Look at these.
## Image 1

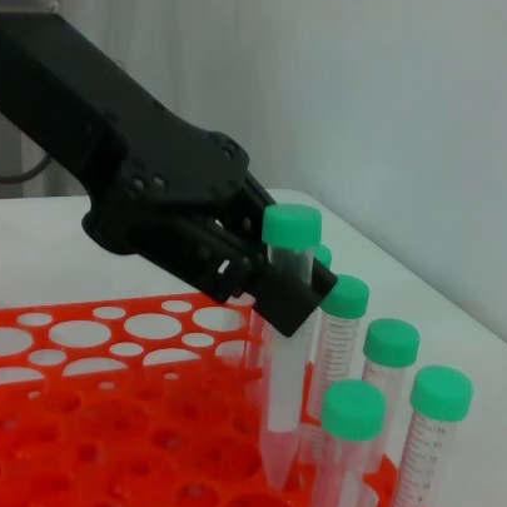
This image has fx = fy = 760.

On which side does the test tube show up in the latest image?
Right
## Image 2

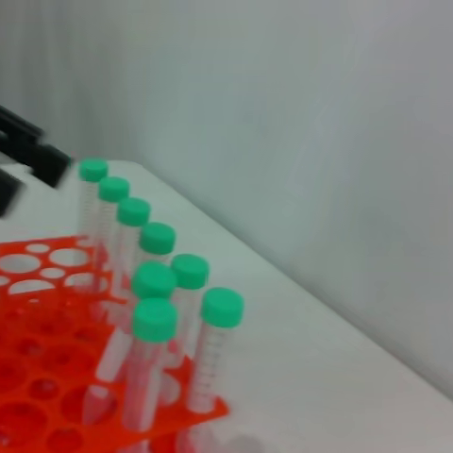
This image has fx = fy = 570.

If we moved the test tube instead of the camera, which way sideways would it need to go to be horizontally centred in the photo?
Right
